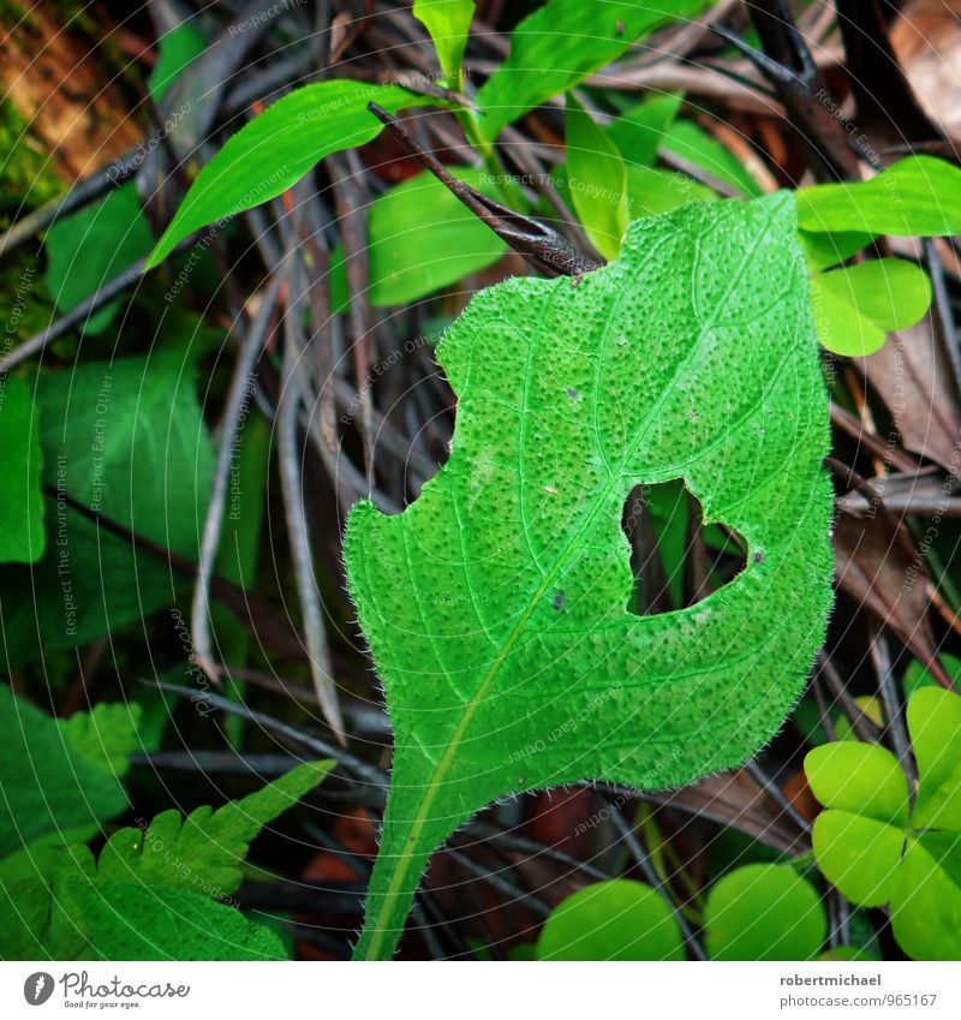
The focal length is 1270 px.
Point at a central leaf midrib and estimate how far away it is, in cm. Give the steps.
Pixel: (533, 606)
Endpoints: (371, 948), (768, 227)
Size in pixels = sqrt((768 - 371)**2 + (948 - 227)**2) = 823 px
Real size ~ 8.8 cm
Distance from the camera = focal length * real size / size in pixels = 1270 * 8.8 / 823 = 13.6 cm
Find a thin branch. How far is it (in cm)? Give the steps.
Pixel: (298, 510)
Endpoints: (294, 232), (341, 744)
Size in pixels = sqrt((341 - 294)**2 + (744 - 232)**2) = 514 px
Real size ~ 6.0 cm
Distance from the camera = focal length * real size / size in pixels = 1270 * 6.0 / 514 = 14.8 cm
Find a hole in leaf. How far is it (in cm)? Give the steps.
Pixel: (675, 549)
Endpoints: (649, 485), (697, 602)
Size in pixels = sqrt((697 - 649)**2 + (602 - 485)**2) = 126 px
Real size ~ 1.4 cm
Distance from the camera = focal length * real size / size in pixels = 1270 * 1.4 / 126 = 14.1 cm
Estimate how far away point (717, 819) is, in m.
0.14
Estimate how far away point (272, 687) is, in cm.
15.2
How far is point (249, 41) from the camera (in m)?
0.15
